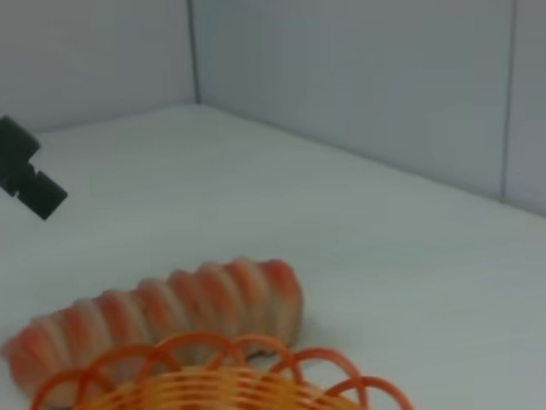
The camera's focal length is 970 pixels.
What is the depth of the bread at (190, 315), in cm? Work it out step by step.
Physical size ≈ 14.4 cm
Opposite edges: (0, 352), (302, 294)
Apparent size = √((302 − 0)² + (352 − 294)²) = 308 px
Depth = focal length × physical size / apparent size = 970 × 14.4 / 308 = 45.4 cm
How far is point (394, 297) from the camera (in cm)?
52.2
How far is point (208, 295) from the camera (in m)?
0.451
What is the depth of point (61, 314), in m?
0.431
